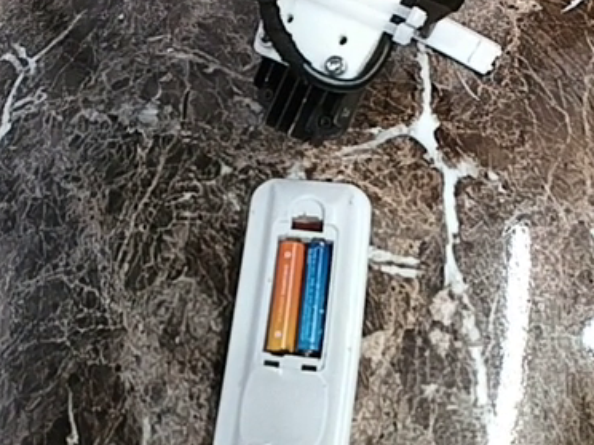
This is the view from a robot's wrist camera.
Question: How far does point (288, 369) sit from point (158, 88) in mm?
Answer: Roughly 158 millimeters in a straight line.

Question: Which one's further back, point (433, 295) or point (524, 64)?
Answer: The farther one is point (524, 64).

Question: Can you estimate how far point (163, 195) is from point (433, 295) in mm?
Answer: Best guess: 125 millimeters.

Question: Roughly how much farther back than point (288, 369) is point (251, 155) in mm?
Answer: About 59 millimeters.

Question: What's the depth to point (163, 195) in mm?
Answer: Roughly 242 millimeters from the viewpoint.

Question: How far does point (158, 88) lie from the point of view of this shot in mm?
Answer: About 266 millimeters from the camera.

